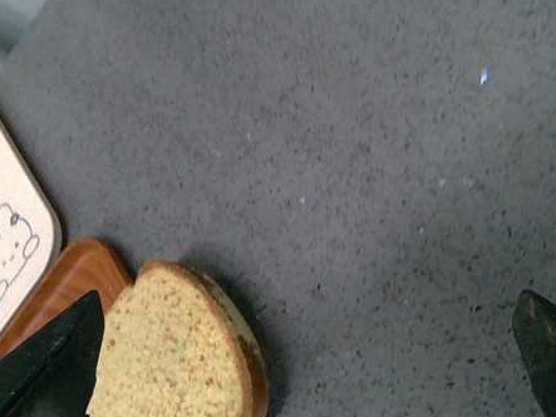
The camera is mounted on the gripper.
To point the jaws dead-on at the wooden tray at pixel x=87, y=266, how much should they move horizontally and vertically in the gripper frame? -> Left by 5.1 inches, then down by 6.1 inches
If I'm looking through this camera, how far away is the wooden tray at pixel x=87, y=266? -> Approx. 13.9 inches
